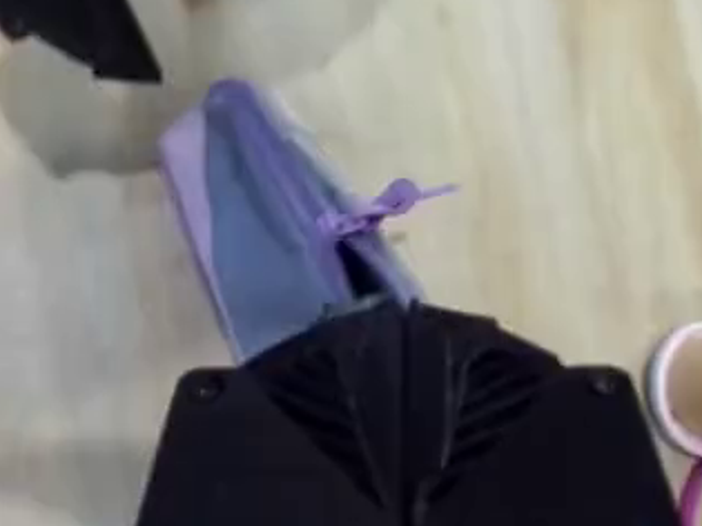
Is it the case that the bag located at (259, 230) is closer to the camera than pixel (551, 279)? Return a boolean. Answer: true
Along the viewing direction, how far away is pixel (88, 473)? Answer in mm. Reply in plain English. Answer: The z-distance from the camera to pixel (88, 473) is 384 millimetres.
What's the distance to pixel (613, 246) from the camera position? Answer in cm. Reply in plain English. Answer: The camera sees pixel (613, 246) at a depth of 48.3 centimetres.
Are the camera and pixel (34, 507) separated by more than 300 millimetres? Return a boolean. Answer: true
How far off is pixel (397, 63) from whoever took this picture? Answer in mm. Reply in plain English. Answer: From the viewpoint of this photo, pixel (397, 63) is 460 millimetres away.
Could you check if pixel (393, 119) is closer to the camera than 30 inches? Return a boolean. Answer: true
